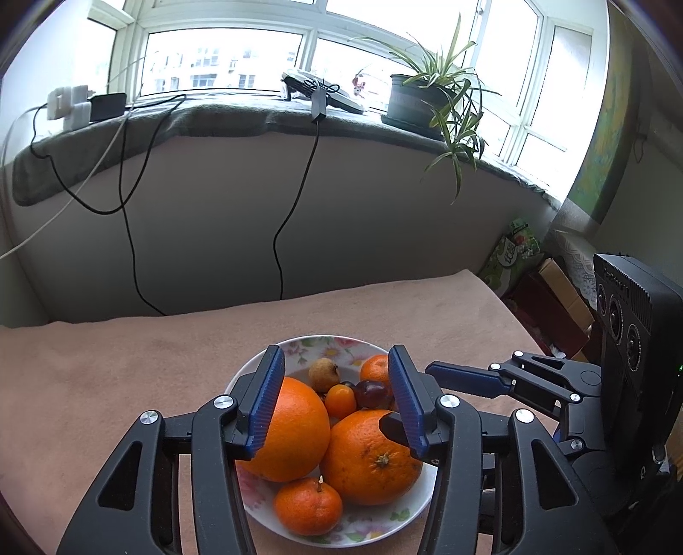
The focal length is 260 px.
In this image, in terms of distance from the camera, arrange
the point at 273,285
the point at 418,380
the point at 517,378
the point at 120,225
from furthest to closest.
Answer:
1. the point at 273,285
2. the point at 120,225
3. the point at 517,378
4. the point at 418,380

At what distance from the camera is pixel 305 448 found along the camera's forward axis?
0.127 meters

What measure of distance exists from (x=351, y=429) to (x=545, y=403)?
12.0 centimetres

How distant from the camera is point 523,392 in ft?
0.377

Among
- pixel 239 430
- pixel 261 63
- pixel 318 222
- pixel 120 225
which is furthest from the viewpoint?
pixel 261 63

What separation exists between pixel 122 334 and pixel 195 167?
21.9cm

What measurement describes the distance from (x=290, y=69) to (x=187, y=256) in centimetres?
57.9

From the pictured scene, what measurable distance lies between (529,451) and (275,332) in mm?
245

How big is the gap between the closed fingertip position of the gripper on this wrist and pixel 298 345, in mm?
101

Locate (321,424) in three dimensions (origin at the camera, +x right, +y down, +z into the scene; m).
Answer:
(-0.009, 0.085, 0.143)

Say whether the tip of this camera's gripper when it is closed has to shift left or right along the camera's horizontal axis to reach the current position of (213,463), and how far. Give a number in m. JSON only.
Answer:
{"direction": "left", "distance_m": 0.031}

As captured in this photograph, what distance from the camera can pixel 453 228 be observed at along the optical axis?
22.72 inches

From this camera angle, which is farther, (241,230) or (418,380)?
(241,230)

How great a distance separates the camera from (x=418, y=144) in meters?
0.392

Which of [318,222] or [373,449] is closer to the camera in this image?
[373,449]

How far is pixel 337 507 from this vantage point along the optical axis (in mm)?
111

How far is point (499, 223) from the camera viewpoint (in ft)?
2.146

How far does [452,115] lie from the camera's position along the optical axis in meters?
0.314

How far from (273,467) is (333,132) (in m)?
0.380

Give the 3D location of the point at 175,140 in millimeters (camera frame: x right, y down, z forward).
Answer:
(-197, -176, 242)

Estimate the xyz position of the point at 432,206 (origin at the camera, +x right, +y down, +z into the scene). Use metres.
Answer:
(0.198, -0.159, 0.501)

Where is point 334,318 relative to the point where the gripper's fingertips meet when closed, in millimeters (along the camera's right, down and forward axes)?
(-2, 4, 166)

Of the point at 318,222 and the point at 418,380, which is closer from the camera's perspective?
the point at 418,380

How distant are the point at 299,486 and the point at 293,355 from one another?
4.56 inches

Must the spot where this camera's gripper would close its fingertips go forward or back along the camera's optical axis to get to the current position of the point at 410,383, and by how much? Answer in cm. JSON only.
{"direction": "back", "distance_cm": 4.1}

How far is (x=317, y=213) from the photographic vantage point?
1.320 feet

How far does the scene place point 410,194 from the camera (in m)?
0.458
